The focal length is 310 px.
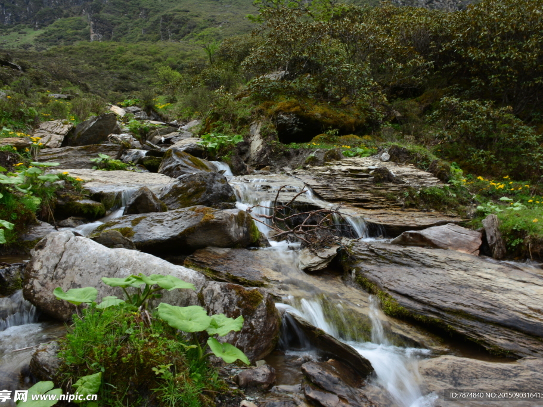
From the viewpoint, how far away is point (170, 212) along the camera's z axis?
5082mm

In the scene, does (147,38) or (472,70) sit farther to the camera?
(147,38)

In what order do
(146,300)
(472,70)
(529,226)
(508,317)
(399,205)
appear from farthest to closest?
(472,70)
(399,205)
(529,226)
(508,317)
(146,300)

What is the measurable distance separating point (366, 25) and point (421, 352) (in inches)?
535

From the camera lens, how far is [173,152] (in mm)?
8828

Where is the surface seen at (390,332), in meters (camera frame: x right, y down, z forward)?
(1.33, 1.44, 3.43)

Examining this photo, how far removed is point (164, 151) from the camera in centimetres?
974

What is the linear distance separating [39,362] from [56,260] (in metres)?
1.31

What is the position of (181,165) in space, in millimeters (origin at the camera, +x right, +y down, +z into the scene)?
(-2391, -1015, 8298)

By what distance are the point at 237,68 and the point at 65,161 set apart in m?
12.9

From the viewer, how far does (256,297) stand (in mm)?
2948

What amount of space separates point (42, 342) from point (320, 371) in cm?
239

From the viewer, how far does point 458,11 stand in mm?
13545

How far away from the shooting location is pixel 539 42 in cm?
1054

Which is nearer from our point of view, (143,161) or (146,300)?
(146,300)

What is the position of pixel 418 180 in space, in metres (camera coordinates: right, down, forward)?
(3.64, -0.56, 7.62)

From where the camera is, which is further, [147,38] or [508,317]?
[147,38]

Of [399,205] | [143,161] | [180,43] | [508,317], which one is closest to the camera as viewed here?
[508,317]

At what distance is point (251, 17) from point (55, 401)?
728 inches

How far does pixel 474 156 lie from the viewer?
9623 mm

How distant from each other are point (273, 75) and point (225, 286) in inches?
474

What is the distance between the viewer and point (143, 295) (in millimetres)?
2356

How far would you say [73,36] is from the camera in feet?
157
